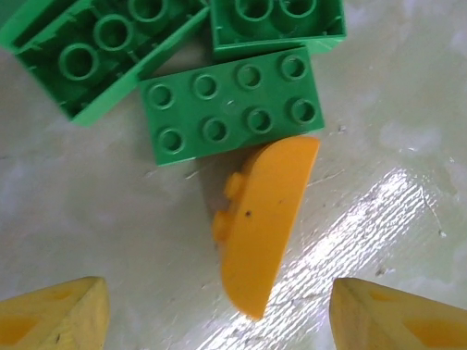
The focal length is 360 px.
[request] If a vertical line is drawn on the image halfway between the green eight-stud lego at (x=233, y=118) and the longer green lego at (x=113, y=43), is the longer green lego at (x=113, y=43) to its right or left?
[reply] left
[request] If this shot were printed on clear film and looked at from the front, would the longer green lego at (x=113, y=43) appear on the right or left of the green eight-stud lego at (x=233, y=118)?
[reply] left
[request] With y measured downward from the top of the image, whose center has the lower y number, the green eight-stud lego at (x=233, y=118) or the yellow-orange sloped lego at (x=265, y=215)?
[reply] the green eight-stud lego
